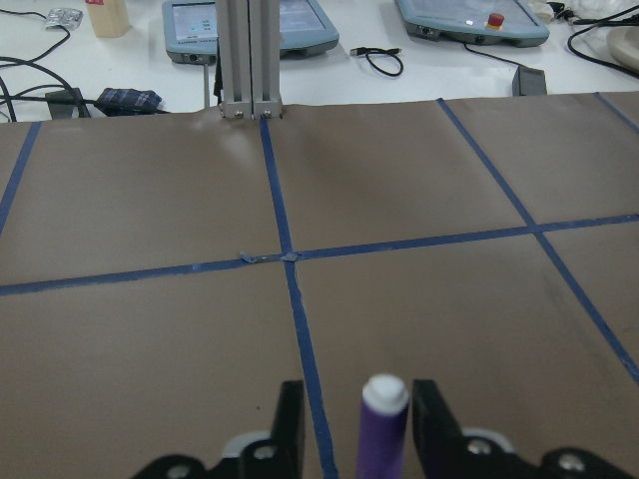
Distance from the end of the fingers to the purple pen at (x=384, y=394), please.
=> ~11 millimeters
